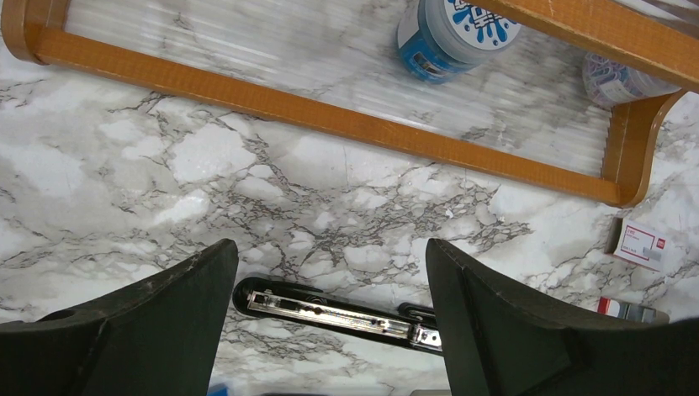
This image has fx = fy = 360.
What's the depth to point 450,155? 29.1 cm.
Which of point 261,366 and point 543,19 is at the greater distance from the camera? Point 261,366.
More than 20 cm between the camera and point 492,161? Yes.
closest to cam between point 465,324 and point 36,313? Point 465,324.
what depth is point 386,47 at 30.0 cm.
how far away is point 386,47 from point 492,161 12.9 cm.
Estimate the real-world distance between point 261,366 and point 36,313. 15.6 cm.
